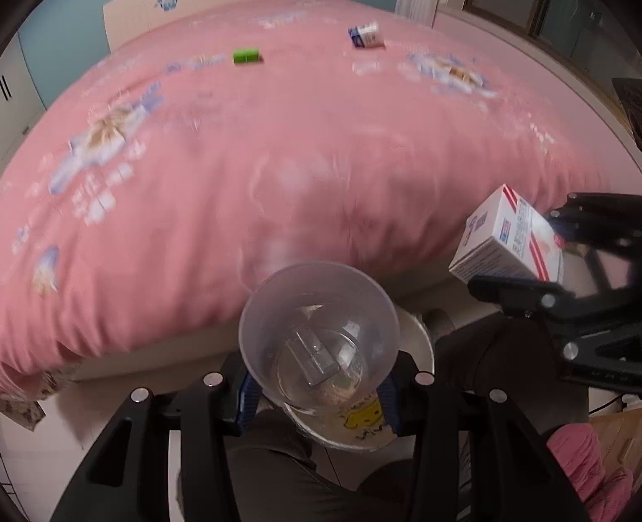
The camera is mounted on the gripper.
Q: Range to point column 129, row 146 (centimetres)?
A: 19.8 centimetres
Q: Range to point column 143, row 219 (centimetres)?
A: 14.7 centimetres
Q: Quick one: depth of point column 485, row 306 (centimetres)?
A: 68.0 centimetres
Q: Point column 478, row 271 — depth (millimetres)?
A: 115 millimetres
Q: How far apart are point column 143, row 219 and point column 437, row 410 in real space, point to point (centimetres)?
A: 19.5 centimetres
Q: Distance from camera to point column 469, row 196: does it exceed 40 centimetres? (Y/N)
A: N
